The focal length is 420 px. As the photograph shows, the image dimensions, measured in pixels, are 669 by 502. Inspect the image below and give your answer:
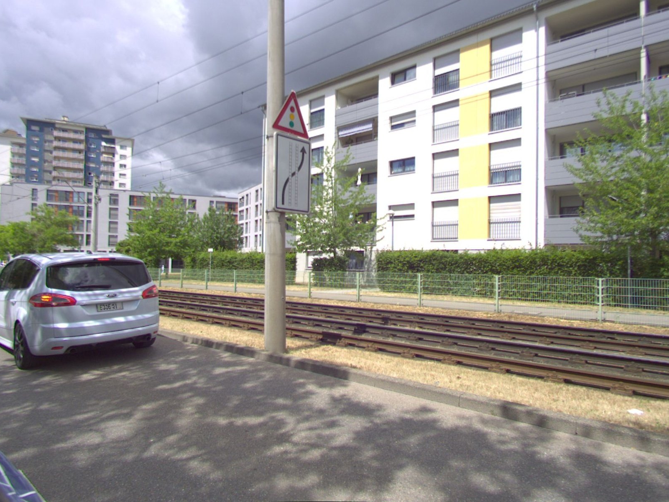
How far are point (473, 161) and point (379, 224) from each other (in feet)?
21.9

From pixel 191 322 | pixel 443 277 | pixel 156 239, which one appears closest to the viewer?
pixel 191 322

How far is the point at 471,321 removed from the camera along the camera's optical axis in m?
11.1

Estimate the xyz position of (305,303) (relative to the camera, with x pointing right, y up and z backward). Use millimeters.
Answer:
(-1147, -2004, -16311)

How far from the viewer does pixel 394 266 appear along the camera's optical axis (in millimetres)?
20332

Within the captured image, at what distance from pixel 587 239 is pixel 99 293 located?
54.5 ft

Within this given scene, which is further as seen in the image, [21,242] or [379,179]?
[21,242]

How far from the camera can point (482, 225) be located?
2215 centimetres

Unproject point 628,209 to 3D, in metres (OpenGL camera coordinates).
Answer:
(9.68, 1.32, -13.97)

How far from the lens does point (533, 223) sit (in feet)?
67.4

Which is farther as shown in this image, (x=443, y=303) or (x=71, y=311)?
(x=443, y=303)

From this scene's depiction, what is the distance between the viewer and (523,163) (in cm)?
2088

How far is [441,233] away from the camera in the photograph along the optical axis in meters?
23.8

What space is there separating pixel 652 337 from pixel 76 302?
1047 cm

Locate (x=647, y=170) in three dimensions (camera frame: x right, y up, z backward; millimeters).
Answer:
(10931, 2714, -14815)

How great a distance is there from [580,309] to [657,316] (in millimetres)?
1835

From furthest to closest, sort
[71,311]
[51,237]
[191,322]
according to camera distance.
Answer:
[51,237] > [191,322] > [71,311]

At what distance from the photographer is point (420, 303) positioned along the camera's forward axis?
1562 centimetres

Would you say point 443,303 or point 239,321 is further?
point 443,303

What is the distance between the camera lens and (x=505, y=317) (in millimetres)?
11776

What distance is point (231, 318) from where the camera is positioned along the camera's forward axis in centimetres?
1280

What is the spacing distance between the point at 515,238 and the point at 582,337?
12483 mm

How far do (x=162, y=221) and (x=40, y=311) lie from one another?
96.1ft
